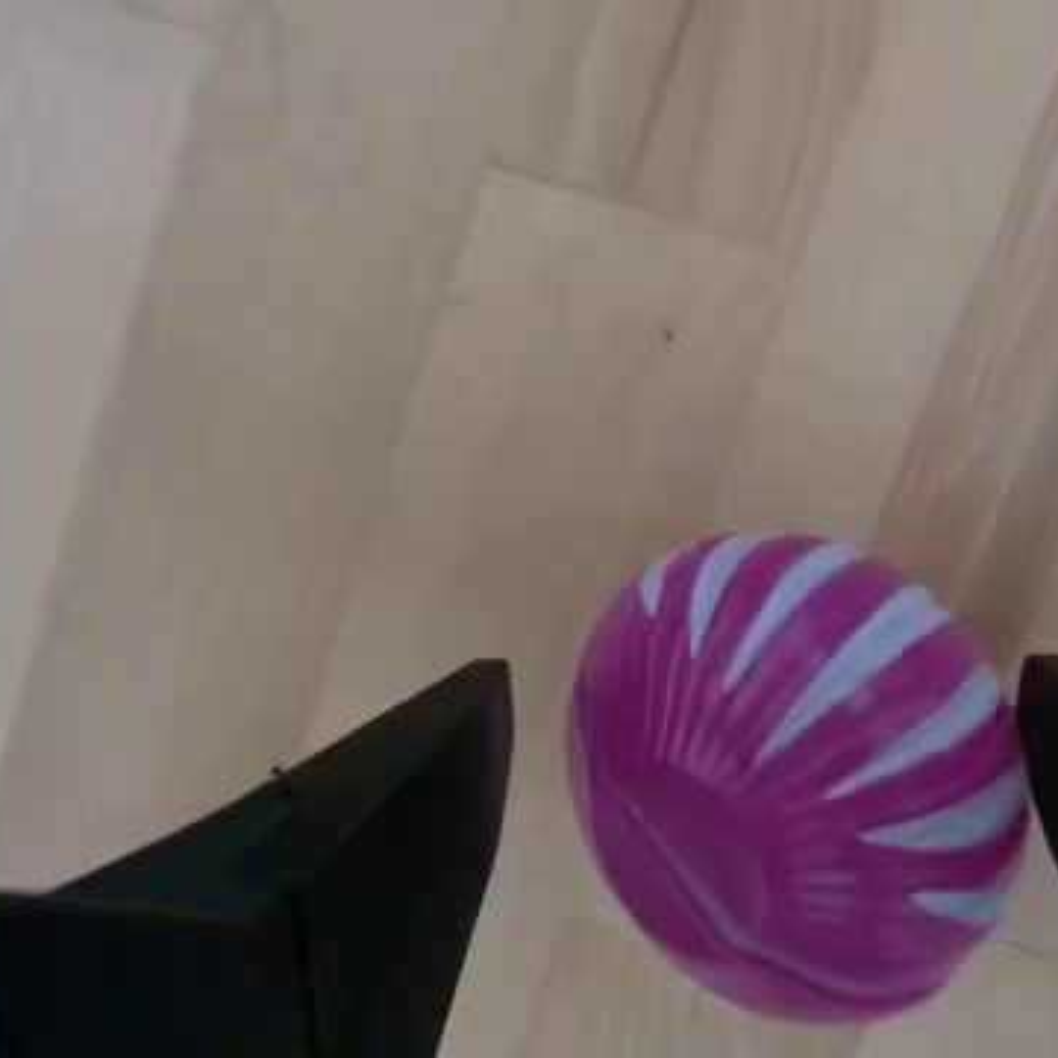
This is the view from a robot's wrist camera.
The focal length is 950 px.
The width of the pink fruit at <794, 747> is 2.1 inches.
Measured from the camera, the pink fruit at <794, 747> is 3.7 inches away.
